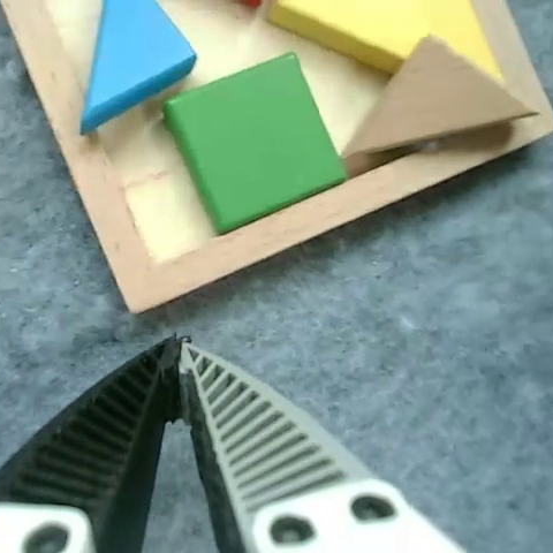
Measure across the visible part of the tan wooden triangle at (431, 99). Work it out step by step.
Actual size ≈ 2.3 cm
Endpoints: (418, 44), (440, 136)
Apparent size = √((440 - 418)² + (136 - 44)²) = 95 px
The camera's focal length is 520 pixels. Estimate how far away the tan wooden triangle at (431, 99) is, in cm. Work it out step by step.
Distance = focal length · actual size / apparent size = 520 · 2.3 / 95 = 12.6 cm
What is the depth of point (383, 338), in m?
0.135
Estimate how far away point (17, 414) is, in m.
0.126
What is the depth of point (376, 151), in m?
0.129
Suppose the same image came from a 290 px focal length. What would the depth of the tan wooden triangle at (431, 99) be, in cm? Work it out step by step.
Distance = focal length · actual size / apparent size = 290 · 2.3 / 95 = 7.0 cm
